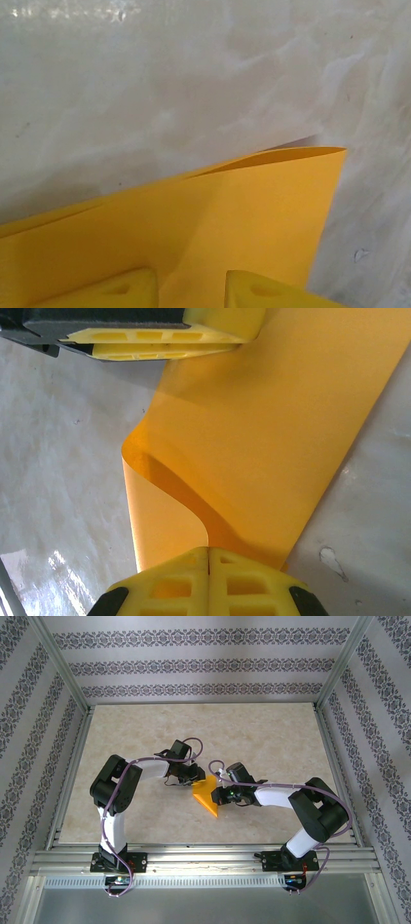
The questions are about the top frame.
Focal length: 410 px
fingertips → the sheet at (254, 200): 2.8 cm.
